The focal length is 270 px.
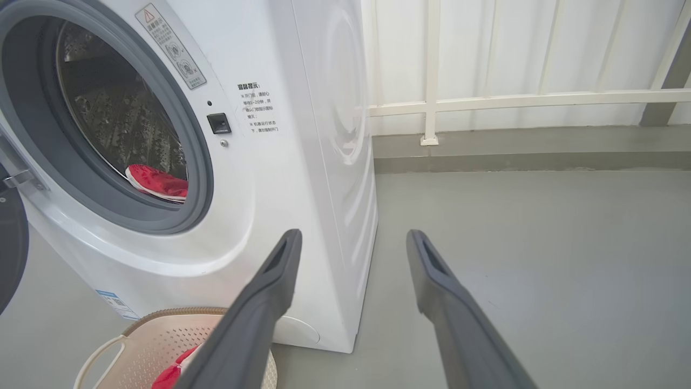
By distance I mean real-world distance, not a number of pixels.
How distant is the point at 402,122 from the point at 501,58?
374 millimetres

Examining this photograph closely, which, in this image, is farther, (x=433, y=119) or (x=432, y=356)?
(x=433, y=119)

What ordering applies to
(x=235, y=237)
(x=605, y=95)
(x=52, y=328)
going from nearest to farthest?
(x=235, y=237)
(x=52, y=328)
(x=605, y=95)

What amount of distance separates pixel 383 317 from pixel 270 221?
0.347 m

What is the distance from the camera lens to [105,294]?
53.9 cm

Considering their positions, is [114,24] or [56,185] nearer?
[114,24]

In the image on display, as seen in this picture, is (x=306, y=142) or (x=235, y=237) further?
(x=235, y=237)

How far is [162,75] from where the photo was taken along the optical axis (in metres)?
0.258

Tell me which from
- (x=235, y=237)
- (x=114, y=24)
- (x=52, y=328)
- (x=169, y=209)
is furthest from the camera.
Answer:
(x=52, y=328)

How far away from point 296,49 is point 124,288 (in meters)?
0.562

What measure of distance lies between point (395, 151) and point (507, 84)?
17.01 inches

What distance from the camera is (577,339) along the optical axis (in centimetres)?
43.3

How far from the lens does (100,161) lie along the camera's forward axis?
43.5cm

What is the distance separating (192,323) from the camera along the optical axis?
46.7 centimetres

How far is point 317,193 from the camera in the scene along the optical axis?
29.3 centimetres

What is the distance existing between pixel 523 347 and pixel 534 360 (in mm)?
23

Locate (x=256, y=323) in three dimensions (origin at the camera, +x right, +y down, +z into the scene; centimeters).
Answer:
(-2.0, 3.1, 6.1)

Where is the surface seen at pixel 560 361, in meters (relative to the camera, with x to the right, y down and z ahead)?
(0.352, 0.274, 0.411)

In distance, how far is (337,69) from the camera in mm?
345

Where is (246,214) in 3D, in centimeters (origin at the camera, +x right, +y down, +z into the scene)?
(-12.0, 2.7, 32.6)

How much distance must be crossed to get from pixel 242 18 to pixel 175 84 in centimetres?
11.5

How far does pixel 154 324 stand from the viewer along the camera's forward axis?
1.526ft

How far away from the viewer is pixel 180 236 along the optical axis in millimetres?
400
